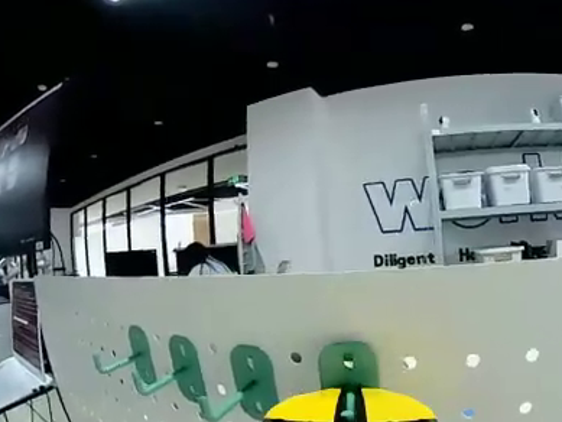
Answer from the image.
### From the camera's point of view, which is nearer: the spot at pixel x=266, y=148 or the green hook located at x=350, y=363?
green hook located at x=350, y=363

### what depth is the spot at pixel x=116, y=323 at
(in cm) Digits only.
20.5

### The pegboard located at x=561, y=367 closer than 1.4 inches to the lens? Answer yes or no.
No.

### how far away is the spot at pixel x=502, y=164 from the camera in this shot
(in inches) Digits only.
78.0

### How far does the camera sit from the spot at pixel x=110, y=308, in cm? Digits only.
20.9

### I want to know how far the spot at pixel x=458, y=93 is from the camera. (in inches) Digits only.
87.9

